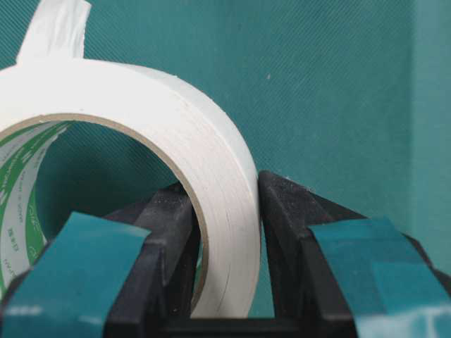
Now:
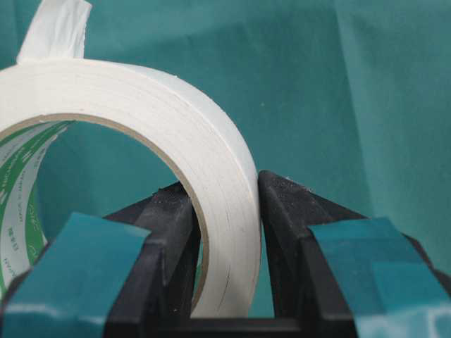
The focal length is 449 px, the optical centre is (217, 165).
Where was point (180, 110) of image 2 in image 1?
moved
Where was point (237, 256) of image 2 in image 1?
moved
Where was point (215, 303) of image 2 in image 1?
moved
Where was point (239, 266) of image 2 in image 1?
moved
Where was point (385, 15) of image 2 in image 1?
out of view
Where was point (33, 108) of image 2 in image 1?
moved
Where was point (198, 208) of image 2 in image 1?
moved
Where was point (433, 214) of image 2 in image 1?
out of view
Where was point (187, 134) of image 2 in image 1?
moved
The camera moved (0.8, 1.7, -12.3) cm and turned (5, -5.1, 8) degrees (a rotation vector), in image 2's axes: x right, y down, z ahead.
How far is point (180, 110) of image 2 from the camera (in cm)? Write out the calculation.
Match in image 1: it moved, so can't triangulate
Estimated depth ≈ 11.7 cm
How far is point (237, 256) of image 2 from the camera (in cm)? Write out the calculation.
Match in image 1: it moved, so can't triangulate
Estimated depth ≈ 12.7 cm
